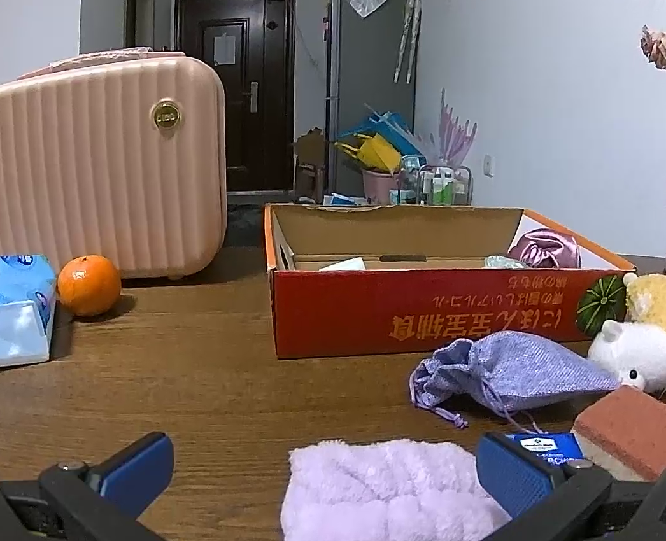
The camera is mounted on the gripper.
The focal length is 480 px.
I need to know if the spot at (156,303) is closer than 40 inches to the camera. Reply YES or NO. YES.
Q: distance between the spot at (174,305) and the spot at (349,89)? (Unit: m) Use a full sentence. The direct distance between the spot at (174,305) and the spot at (349,89) works out to 2.750 meters.
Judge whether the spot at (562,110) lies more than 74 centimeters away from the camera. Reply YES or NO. YES.
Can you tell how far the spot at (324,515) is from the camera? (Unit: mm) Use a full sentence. The z-distance from the camera to the spot at (324,515) is 148 millimeters.
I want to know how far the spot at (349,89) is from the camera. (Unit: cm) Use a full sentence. From the viewpoint of this photo, the spot at (349,89) is 290.5 centimeters away.
